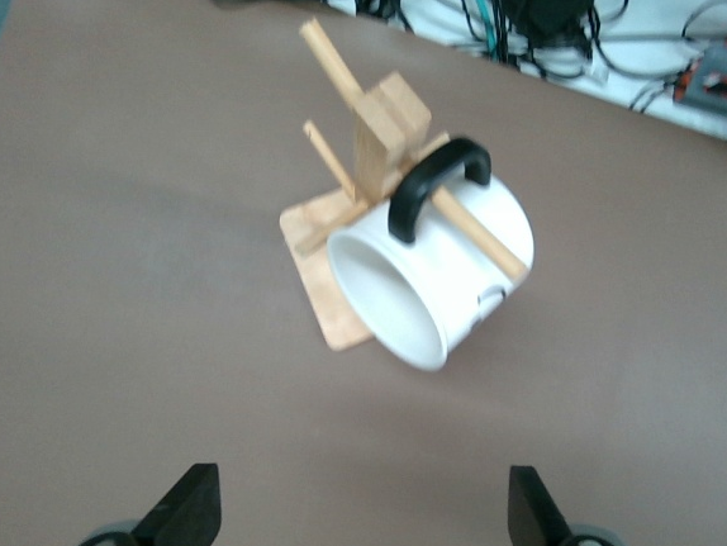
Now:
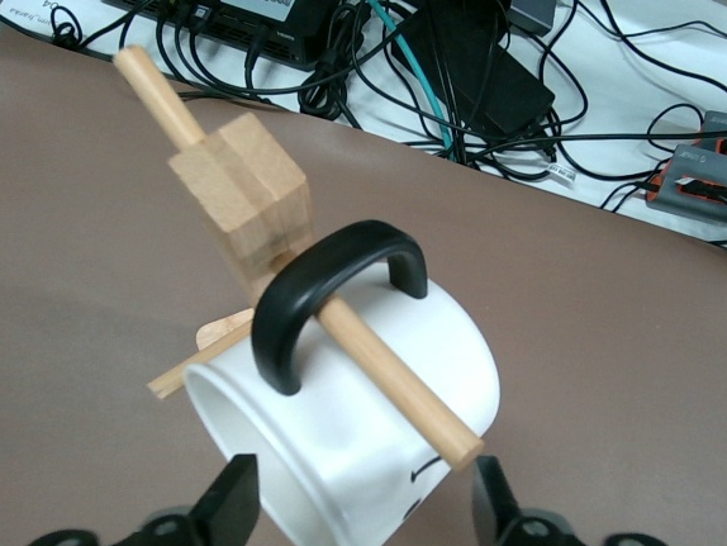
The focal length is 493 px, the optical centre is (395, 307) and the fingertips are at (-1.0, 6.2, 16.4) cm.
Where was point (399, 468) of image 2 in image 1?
[473, 292]
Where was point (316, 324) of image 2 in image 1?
[428, 202]
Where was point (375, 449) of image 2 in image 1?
[461, 277]
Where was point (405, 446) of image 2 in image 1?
[480, 276]
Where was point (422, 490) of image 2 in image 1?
[482, 313]
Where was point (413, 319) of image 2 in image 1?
[480, 200]
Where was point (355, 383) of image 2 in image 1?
[448, 238]
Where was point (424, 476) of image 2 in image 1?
[485, 303]
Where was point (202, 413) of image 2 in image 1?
[333, 267]
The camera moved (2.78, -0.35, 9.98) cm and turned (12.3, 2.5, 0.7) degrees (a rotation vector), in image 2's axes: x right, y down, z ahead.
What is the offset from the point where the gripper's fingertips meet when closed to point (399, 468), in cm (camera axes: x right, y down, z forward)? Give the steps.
Same point in image 1: (473, 292)
Lens distortion: small
Without the rotation = (473, 292) rotated by (-12.3, -2.5, -0.7) degrees = (453, 398)
Shift in y = 398 − 468 = -70 px
Pixels from centre = 398 − 307 = 91 px
Depth = (focal length × move down − pixels from centre × move ahead) ÷ shift = (493 × (-0.35) − 91 × 9.98) ÷ (-70) = (-172.55 − 908.18) ÷ (-70) = -1080.73 ÷ (-70) = 15.4 cm
Right of the camera = (x − centre x) × depth ÷ focal length = (399 − 395) × 15.4 ÷ 493 = 0.1 cm
Down from the camera = (y − centre y) × depth ÷ focal length = (468 − 307) × 15.4 ÷ 493 = 5.0 cm
Offset = (right, down, depth) − fingertips = (0.1, 5.0, 15.4) − (-1.0, 6.2, 16.4) = (1.1, -1.2, -1.0) cm
Between the fingers? maybe
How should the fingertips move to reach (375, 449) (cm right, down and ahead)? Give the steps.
Same point in image 1: (461, 277)
Lens distortion: small
Without the rotation = (461, 277) rotated by (-12.3, -2.5, -0.7) degrees = (440, 383)
Shift in y = 383 − 449 = -66 px
Pixels from centre = 383 − 307 = 76 px
Depth = (focal length × move down − pixels from centre × move ahead) ÷ shift = (493 × (-0.35) − 76 × 9.98) ÷ (-66) = (-172.55 − 758.48) ÷ (-66) = -931.03 ÷ (-66) = 14.1 cm
Right of the camera = (x − centre x) × depth ÷ focal length = (375 − 395) × 14.1 ÷ 493 = -0.6 cm
Down from the camera = (y − centre y) × depth ÷ focal length = (449 − 307) × 14.1 ÷ 493 = 4.1 cm
Offset = (right, down, depth) − fingertips = (-0.6, 4.1, 14.1) − (-1.0, 6.2, 16.4) = (0.4, -2.1, -2.3) cm
Between the fingers? no
